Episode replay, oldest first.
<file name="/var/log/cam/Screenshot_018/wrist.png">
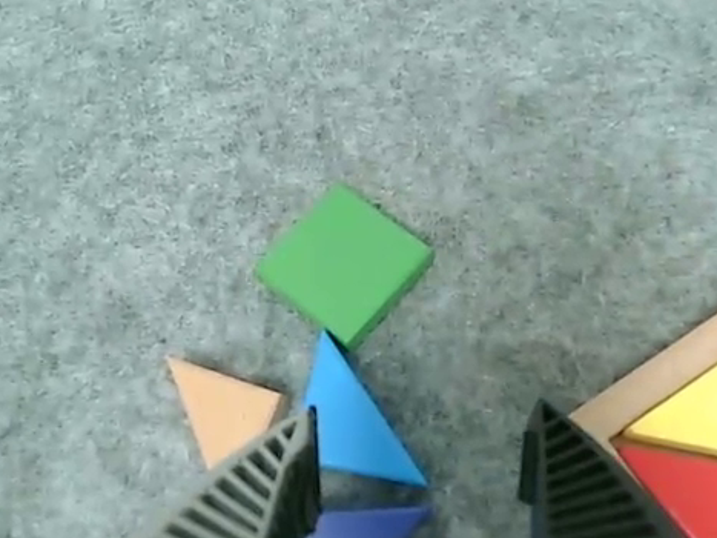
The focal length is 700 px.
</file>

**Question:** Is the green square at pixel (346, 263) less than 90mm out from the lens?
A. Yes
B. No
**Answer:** B.

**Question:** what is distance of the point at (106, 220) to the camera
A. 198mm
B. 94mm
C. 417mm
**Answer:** A.

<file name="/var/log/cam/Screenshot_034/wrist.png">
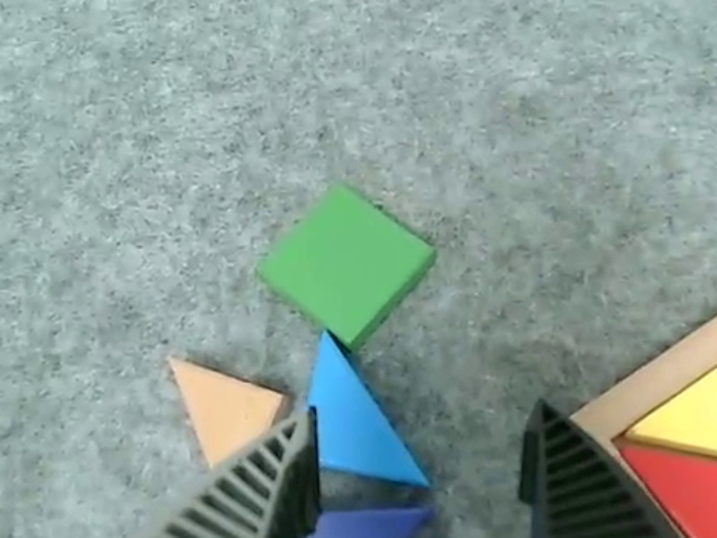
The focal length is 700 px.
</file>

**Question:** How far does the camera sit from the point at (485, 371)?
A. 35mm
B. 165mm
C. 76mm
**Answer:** B.

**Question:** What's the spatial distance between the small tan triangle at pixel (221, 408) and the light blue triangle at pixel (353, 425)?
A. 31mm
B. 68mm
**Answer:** A.

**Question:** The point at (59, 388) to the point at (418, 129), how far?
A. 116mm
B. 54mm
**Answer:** A.

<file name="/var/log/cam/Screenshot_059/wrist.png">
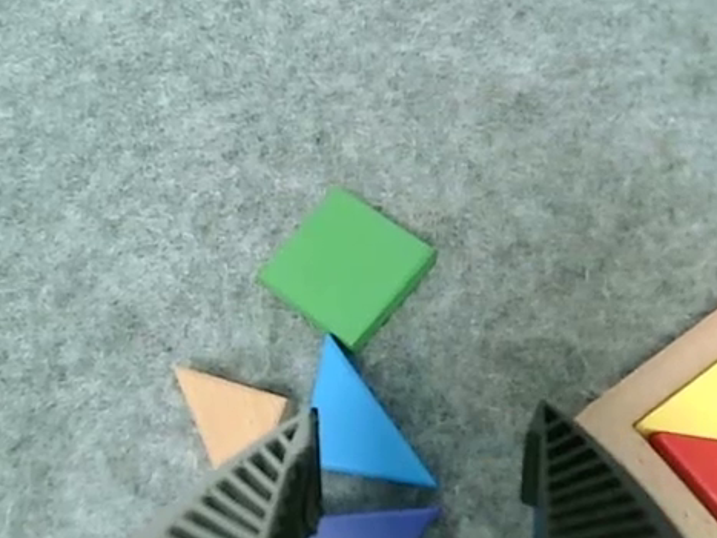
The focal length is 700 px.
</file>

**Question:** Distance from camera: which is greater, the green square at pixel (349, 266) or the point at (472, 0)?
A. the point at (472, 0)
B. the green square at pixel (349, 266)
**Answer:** A.

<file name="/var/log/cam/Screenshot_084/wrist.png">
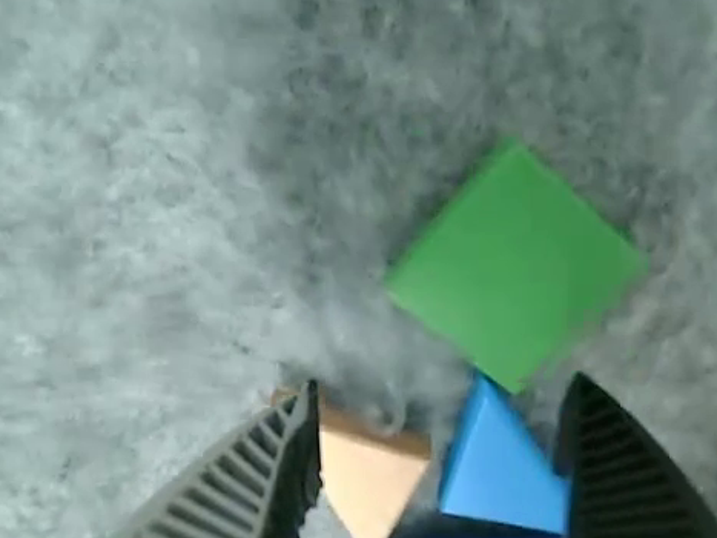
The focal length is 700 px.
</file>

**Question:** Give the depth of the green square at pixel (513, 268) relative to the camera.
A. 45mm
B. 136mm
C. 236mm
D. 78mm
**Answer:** B.

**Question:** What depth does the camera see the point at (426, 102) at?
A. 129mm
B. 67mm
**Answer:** A.

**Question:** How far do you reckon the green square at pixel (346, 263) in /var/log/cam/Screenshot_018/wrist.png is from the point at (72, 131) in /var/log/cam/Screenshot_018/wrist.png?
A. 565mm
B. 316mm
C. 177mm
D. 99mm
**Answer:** D.

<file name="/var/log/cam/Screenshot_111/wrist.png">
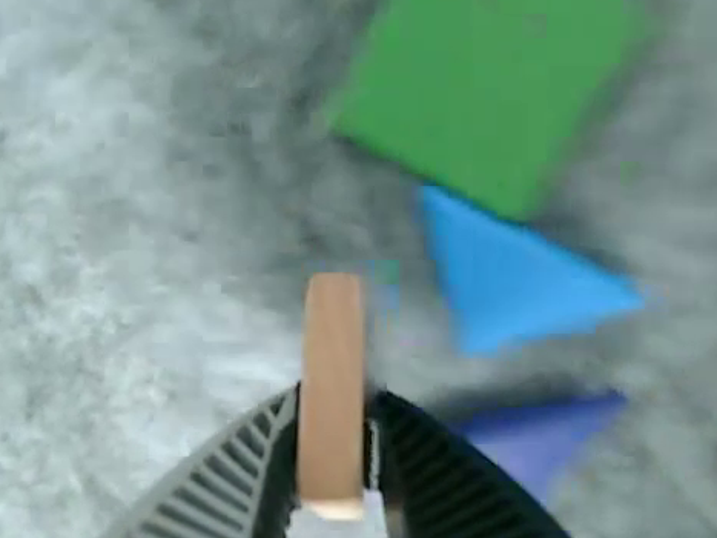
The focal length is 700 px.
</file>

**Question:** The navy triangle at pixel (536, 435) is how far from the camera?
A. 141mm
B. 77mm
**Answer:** A.

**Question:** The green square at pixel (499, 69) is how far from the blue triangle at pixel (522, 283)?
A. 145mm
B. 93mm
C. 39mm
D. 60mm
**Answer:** C.

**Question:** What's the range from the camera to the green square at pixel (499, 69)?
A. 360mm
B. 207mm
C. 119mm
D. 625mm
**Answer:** C.

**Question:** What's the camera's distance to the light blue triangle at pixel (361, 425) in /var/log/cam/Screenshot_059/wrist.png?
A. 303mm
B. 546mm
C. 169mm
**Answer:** C.

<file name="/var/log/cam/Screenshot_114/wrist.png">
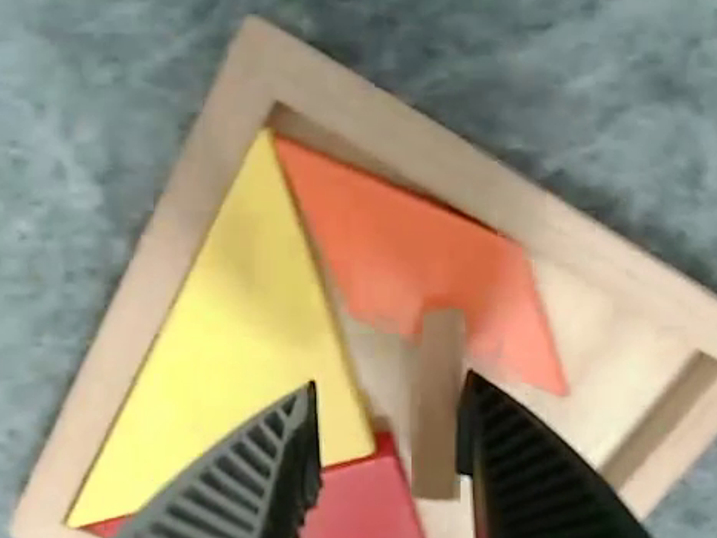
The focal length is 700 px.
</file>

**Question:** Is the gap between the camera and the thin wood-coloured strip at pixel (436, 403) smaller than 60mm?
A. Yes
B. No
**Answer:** B.

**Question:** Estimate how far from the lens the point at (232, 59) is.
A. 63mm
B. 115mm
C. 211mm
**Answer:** B.

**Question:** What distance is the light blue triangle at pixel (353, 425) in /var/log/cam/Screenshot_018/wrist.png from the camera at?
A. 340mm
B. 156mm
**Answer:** B.

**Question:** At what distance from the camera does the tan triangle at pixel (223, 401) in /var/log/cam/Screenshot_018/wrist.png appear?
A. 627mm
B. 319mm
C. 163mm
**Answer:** C.

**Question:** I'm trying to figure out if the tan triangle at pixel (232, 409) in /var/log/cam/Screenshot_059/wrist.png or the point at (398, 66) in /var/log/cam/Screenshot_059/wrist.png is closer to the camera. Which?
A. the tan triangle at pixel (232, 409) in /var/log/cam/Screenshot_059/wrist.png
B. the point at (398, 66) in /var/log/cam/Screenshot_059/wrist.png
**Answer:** A.

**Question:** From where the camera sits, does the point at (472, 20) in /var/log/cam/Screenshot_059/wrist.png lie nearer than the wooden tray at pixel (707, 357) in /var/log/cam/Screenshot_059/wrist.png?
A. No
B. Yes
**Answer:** A.

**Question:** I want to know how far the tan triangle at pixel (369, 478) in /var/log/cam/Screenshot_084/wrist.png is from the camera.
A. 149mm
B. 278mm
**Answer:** A.

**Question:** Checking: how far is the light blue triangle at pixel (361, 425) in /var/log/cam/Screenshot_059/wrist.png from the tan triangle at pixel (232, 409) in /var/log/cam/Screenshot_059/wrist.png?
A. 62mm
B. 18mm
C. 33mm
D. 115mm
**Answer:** C.

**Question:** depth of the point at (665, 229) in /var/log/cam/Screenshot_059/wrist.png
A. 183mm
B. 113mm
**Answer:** A.

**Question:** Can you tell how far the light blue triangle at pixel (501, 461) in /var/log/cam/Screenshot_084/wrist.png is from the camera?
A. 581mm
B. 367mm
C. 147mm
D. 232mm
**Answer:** C.

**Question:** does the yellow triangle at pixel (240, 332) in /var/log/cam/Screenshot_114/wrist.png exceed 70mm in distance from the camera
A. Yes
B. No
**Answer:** A.

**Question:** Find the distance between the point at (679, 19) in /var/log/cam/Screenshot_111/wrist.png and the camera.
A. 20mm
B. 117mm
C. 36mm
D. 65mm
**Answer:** B.

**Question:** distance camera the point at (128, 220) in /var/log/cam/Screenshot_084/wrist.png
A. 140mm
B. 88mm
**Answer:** A.

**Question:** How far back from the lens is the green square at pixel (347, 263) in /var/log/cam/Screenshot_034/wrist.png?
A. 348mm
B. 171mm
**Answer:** B.

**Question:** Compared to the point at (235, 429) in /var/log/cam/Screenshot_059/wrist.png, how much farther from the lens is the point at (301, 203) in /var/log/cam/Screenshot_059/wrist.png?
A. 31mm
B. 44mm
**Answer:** A.

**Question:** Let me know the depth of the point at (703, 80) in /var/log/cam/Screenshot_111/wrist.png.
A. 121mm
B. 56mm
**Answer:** A.

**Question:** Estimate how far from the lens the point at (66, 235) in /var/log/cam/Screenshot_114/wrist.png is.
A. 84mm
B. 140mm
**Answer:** B.

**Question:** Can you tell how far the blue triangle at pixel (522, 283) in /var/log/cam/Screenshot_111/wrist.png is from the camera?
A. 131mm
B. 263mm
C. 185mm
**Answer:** A.

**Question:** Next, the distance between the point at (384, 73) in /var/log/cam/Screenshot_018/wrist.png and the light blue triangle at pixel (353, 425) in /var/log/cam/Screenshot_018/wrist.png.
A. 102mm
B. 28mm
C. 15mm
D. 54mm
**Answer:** A.

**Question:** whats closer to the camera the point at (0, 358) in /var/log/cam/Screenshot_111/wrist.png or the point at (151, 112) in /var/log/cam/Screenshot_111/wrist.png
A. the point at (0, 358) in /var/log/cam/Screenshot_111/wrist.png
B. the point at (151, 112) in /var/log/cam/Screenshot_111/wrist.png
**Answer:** B.

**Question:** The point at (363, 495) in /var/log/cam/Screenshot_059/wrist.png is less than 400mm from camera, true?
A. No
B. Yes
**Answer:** B.

